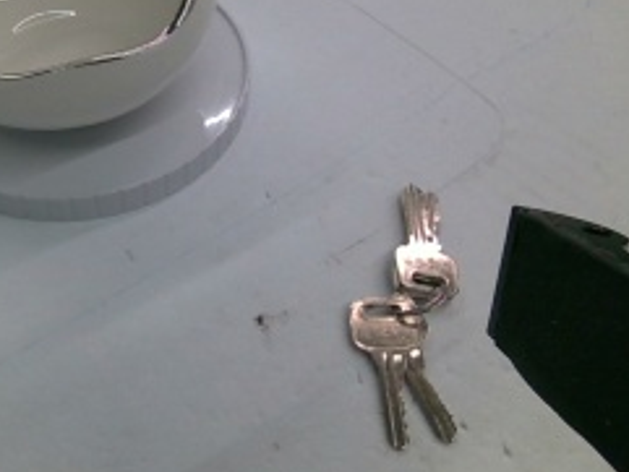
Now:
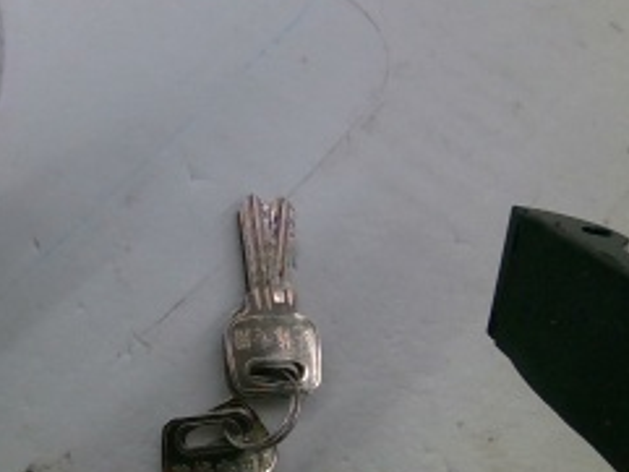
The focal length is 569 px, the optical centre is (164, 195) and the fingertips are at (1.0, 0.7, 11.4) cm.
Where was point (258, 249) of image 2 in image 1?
[414, 217]
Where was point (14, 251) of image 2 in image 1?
[252, 197]
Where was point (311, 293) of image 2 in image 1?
[451, 249]
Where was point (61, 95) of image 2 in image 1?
[285, 120]
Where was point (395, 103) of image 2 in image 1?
[508, 152]
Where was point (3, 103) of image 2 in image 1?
[247, 120]
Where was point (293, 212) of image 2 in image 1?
[438, 202]
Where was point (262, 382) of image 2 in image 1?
[419, 285]
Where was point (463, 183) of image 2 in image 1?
[558, 204]
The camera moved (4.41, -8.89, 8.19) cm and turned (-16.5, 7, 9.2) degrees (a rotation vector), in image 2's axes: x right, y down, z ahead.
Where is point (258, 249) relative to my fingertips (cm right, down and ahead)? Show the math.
Match in image 1: (414, 217)
Lens distortion: small
Without the rotation = (414, 217) rotated by (16.5, -7, -9.2) degrees = (330, 18)
Shift in y = 18 - 249 = -231 px
Pixels from centre = 18 - 195 = -177 px
Depth = (focal length · move down - pixels from centre · move ahead) / shift = (569 · (-8.89) - (-177) · 8.19) / (-231) = (-5058.41 - (-1449.63)) / (-231) = -3608.78 / (-231) = 15.6 cm
Right of the camera = (x - centre x) · depth / focal length = (258 - 164) · 15.6 / 569 = 2.6 cm
Down from the camera = (y - centre y) · depth / focal length = (249 - 195) · 15.6 / 569 = 1.5 cm
Offset = (right, down, depth) - fingertips = (2.6, 1.5, 15.6) - (1.0, 0.7, 11.4) = (1.6, 0.8, 4.2) cm
Is that point where the fingertips would close? no
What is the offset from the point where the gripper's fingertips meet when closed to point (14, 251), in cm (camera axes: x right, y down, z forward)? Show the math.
Match in image 1: (252, 197)
Lens distortion: small
Without the rotation = (252, 197) rotated by (16.5, -7, -9.2) degrees = (170, 21)
Shift in y = 21 - 251 = -230 px
Pixels from centre = 21 - 195 = -174 px
Depth = (focal length · move down - pixels from centre · move ahead) / shift = (569 · (-8.89) - (-174) · 8.19) / (-230) = (-5058.41 - (-1425.06)) / (-230) = -3633.35 / (-230) = 15.8 cm
Right of the camera = (x - centre x) · depth / focal length = (14 - 164) · 15.8 / 569 = -4.2 cm
Down from the camera = (y - centre y) · depth / focal length = (251 - 195) · 15.8 / 569 = 1.6 cm
Offset = (right, down, depth) - fingertips = (-4.2, 1.6, 15.8) - (1.0, 0.7, 11.4) = (-5.2, 0.9, 4.4) cm
Is that point where the fingertips would close? no
